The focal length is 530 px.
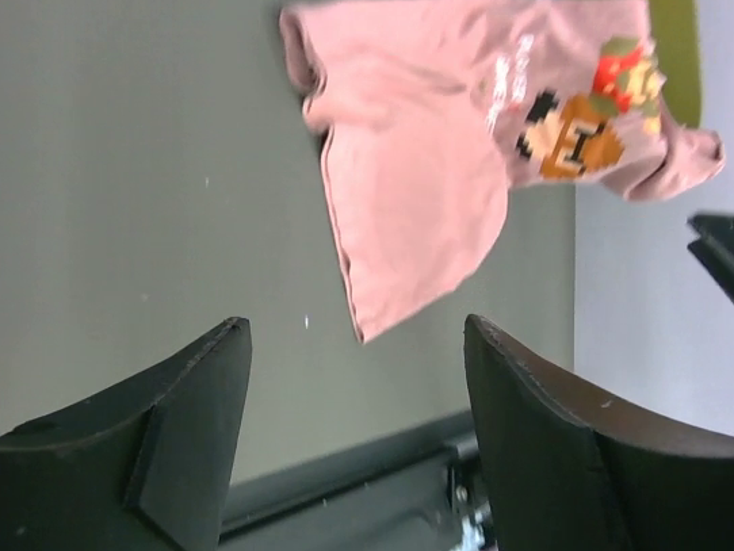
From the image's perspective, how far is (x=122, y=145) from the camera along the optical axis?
0.33 m

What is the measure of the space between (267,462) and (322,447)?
5.9cm

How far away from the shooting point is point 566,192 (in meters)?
0.82

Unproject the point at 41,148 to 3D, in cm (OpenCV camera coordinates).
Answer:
(-18.7, -7.3, 29.4)

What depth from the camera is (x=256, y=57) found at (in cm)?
39.8

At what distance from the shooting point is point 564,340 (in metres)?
0.83

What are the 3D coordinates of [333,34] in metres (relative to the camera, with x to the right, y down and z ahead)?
(-0.029, -0.206, 0.444)

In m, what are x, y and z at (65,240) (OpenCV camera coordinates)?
(-0.178, -0.021, 0.305)

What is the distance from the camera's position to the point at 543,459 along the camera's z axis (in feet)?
0.28

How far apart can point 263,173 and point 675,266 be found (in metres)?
0.67

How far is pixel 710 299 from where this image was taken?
2.514 ft

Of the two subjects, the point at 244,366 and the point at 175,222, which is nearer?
the point at 244,366

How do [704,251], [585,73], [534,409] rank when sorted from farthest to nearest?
[585,73] → [704,251] → [534,409]

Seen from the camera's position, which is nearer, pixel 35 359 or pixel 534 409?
pixel 534 409

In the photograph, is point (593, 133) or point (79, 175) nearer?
point (79, 175)

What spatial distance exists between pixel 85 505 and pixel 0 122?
0.30 metres

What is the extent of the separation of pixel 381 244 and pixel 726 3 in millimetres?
658

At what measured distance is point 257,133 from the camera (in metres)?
0.40

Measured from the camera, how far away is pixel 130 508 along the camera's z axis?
7.3 cm

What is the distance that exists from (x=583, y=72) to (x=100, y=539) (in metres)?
0.61

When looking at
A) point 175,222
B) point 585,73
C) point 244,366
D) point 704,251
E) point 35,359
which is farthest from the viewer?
point 585,73

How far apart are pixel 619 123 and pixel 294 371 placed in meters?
0.43

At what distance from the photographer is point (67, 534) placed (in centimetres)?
6.1
